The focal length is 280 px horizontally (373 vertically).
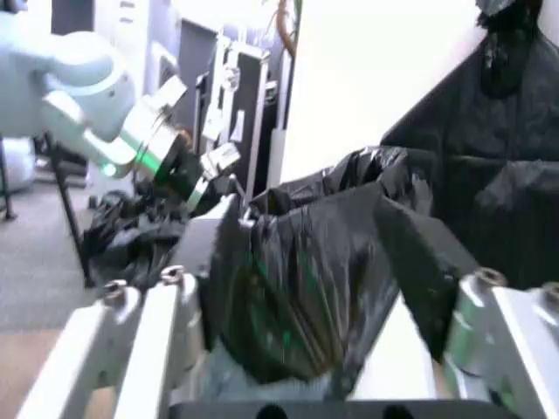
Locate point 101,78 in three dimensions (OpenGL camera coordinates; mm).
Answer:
(-208, 120, -338)

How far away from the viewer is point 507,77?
0.352 meters

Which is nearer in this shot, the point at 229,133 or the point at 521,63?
the point at 521,63

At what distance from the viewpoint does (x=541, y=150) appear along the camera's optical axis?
31.4cm

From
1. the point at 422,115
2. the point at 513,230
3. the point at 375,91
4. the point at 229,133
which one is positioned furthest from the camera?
the point at 229,133

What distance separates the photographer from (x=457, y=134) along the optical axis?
40.7 cm

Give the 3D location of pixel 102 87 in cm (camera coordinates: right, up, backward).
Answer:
(-20.6, 11.1, -33.6)

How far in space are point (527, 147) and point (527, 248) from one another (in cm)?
9.0

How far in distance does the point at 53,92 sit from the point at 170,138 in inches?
5.36

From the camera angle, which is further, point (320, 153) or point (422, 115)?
point (320, 153)

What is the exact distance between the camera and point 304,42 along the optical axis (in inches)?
33.18

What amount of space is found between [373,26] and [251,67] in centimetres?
76.7

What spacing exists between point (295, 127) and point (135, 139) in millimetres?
566

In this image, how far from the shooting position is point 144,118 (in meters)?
0.363

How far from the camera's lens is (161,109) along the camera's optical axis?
14.77 inches

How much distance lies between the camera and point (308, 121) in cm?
79.8

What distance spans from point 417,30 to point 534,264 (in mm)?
349

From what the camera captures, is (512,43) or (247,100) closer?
(512,43)

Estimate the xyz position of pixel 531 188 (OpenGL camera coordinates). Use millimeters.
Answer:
(293, 19, -319)

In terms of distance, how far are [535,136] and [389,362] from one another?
0.340 m

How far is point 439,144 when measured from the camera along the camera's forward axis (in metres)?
0.425

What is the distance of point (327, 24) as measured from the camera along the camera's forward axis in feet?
2.454

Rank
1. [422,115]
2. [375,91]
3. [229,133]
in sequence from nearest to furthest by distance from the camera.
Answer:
[422,115] < [375,91] < [229,133]
